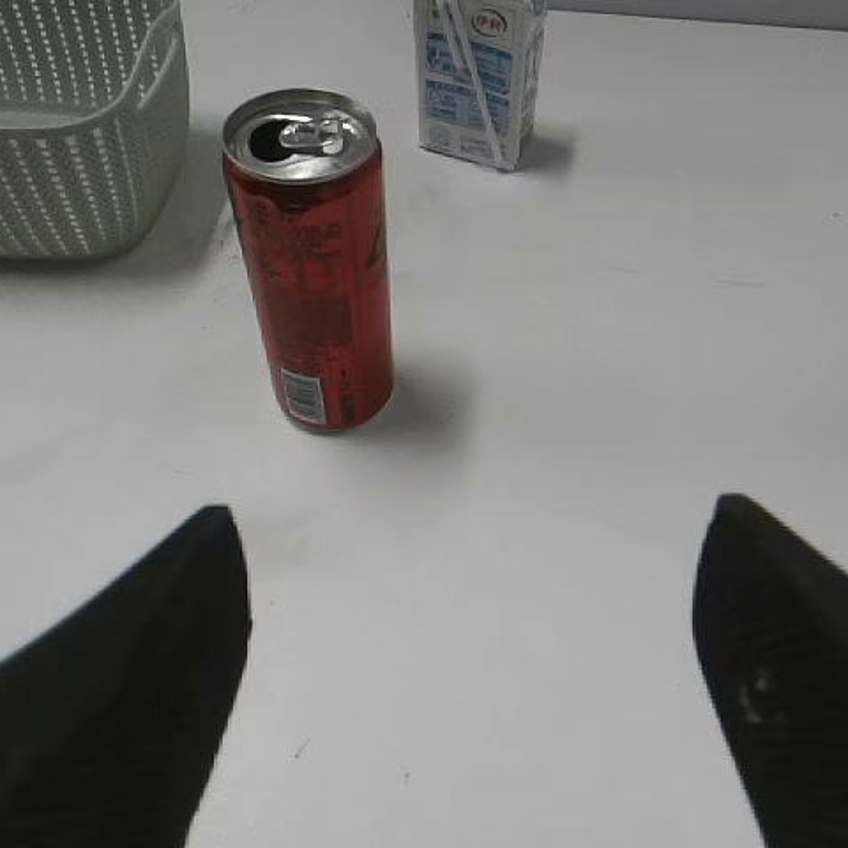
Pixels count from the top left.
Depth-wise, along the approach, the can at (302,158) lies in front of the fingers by 19.6cm.
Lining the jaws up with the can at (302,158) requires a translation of 5.4cm to the left and 2.5cm up.
